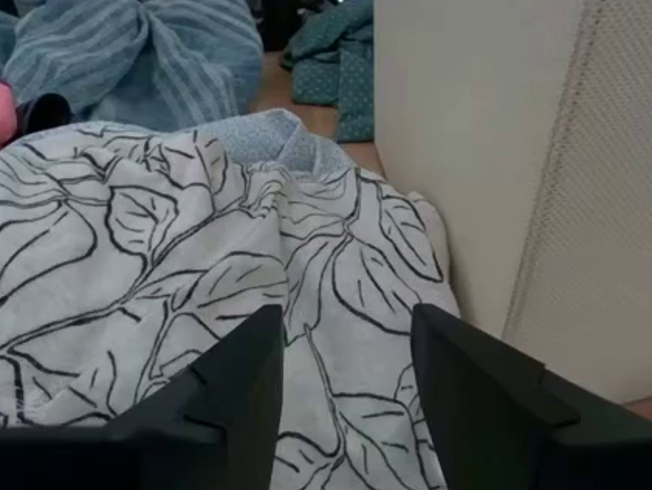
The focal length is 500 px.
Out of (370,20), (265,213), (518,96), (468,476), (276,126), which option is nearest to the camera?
(468,476)

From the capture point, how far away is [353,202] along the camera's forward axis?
23.1 centimetres

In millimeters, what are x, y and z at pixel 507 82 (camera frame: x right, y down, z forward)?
(58, -52, 165)

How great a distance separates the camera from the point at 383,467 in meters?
0.170

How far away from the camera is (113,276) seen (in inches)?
6.71

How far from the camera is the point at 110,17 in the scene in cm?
47.5

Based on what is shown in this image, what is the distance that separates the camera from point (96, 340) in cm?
15.7

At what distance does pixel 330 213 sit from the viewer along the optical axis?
0.739 feet

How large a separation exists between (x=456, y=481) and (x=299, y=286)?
117mm

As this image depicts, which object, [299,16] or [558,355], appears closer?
[558,355]

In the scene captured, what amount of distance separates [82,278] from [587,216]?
0.164 meters

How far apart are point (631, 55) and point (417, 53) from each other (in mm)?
153

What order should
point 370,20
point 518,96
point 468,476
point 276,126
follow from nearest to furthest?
point 468,476 < point 518,96 < point 276,126 < point 370,20

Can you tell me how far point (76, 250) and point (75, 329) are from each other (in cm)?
2.9

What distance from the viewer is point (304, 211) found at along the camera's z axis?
222mm

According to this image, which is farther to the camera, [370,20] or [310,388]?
[370,20]

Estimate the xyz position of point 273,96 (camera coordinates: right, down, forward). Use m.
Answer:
(-0.058, -0.160, 0.541)

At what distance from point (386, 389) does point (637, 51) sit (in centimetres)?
12.9

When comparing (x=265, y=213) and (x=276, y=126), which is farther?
(x=276, y=126)

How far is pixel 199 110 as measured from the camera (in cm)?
45.1

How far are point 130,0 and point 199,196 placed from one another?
407 millimetres

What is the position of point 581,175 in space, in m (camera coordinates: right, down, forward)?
(0.073, -0.020, 0.149)

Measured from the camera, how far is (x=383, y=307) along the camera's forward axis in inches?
7.73
